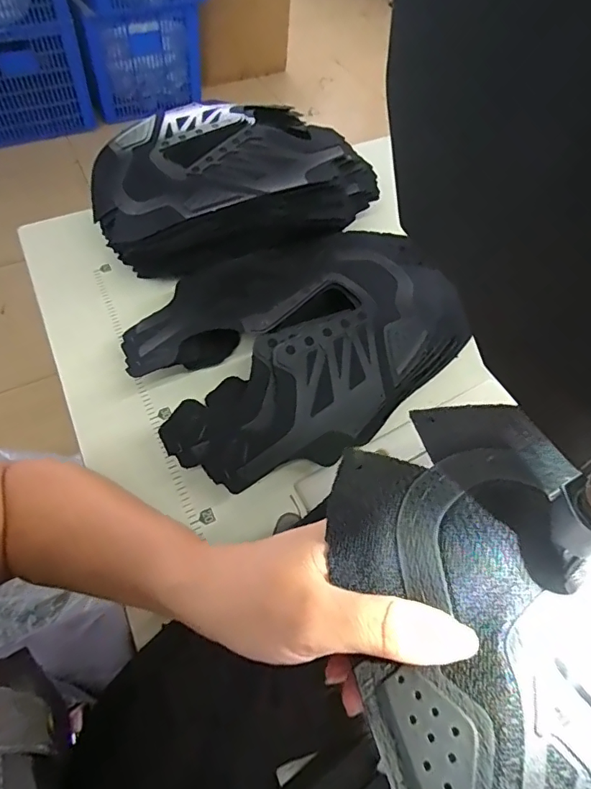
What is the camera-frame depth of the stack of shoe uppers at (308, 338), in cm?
44.6
